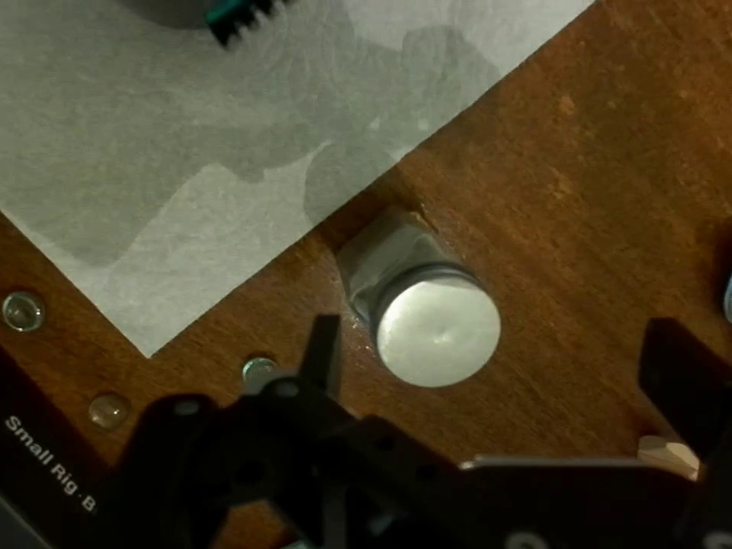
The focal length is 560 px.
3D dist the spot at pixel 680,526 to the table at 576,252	24.3 centimetres
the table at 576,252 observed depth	29.9 centimetres
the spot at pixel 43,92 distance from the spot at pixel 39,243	6.6 centimetres
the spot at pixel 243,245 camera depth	27.2 centimetres
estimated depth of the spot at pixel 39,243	25.9 centimetres
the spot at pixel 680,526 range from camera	7.1 centimetres
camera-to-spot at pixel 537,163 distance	28.3 centimetres
